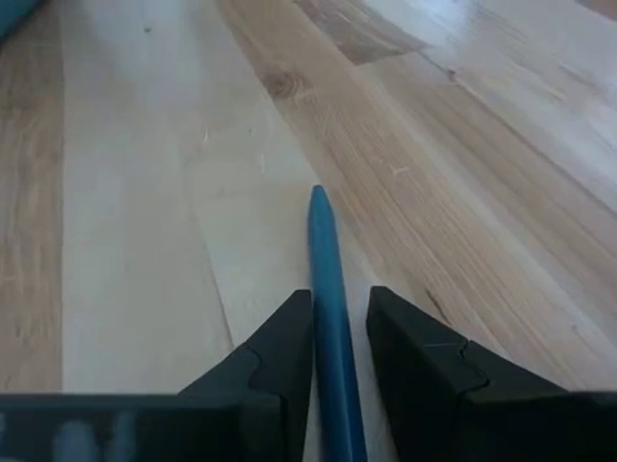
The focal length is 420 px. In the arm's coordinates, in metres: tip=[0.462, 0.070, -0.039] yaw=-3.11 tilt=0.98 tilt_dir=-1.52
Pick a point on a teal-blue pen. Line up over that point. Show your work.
Teal-blue pen: at (328, 302)
Spot straight below the gripper: (343, 304)
Gap right in the image ≈ -0.005 m
Gap up in the image ≈ -0.013 m
Image right, in the arm's axes = (cos(yaw), sin(yaw)) = (cos(-3.11), sin(-3.11)) = (-1.000, -0.032)
Image up, in the arm's axes = (-sin(yaw), cos(yaw)) = (0.032, -1.000)
Move = gap right * image right + gap up * image up = -0.005 * (-1.000, -0.032) + (-0.013) * (0.032, -1.000) = (0.005, 0.013) m
Goal = tip + move = (0.462, 0.070) + (0.005, 0.013) = (0.467, 0.083) m
Distance to move = sqrt(0.005^2 + 0.013^2) = 0.014 m
Lined up before moving (within 0.02 m)? 0.014 < 0.02, so yes
